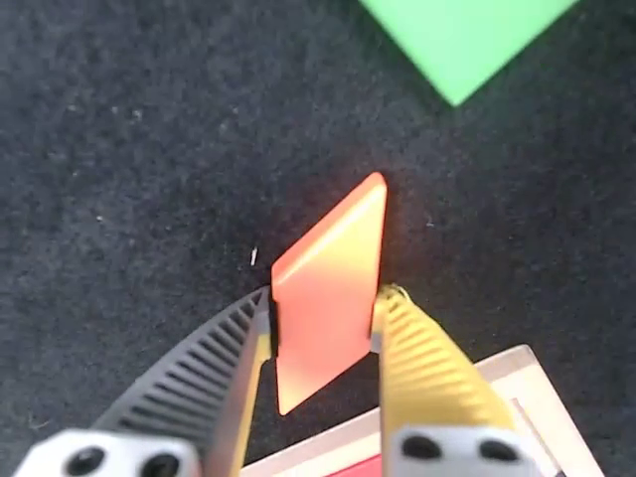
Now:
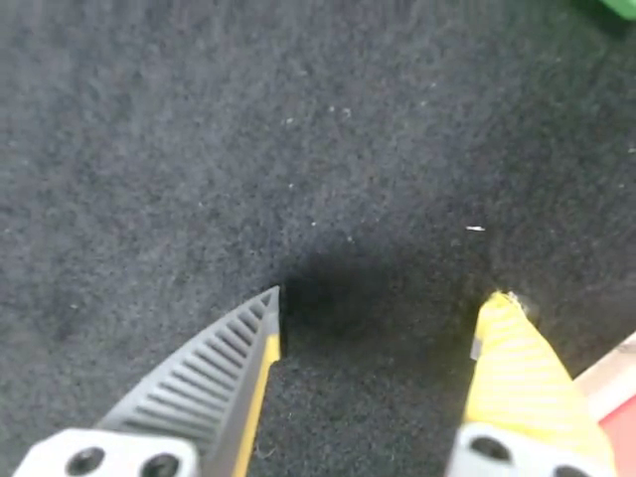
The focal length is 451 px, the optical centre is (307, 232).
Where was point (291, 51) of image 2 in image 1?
[76, 32]
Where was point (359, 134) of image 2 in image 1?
[153, 139]
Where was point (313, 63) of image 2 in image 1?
[101, 51]
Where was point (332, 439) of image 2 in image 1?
hidden
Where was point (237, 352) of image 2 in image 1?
on the gripper
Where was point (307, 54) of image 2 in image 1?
[94, 40]
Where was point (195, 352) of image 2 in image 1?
on the gripper
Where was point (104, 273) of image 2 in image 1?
out of view
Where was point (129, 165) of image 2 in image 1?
out of view
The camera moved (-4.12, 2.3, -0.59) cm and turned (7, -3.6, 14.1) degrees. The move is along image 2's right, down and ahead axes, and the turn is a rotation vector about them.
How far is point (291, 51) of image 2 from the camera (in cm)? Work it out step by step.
In image 1: (76, 32)
Lens distortion: small
Without the rotation = (76, 32) rotated by (-7, 3.6, -14.1) degrees = (86, 153)
Disparity in x = 86 − 291 = -205 px
Pixels from centre = 86 − 307 = -221 px
Depth = (focal length × move right − pixels from centre × move ahead) ÷ disparity = (451 × (-4.12) − (-221) × (-0.59)) ÷ (-205) = (-1858.12 − 130.39) ÷ (-205) = -1988.51 ÷ (-205) = 9.7 cm
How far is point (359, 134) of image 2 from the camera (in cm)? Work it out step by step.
In image 1: (153, 139)
Lens distortion: small
Without the rotation = (153, 139) rotated by (-7, 3.6, -14.1) degrees = (175, 231)
Disparity in x = 175 − 359 = -184 px
Pixels from centre = 175 − 307 = -132 px
Depth = (focal length × move right − pixels from centre × move ahead) ÷ disparity = (451 × (-4.12) − (-132) × (-0.59)) ÷ (-184) = (-1858.12 − 77.88) ÷ (-184) = -1936 ÷ (-184) = 10.5 cm
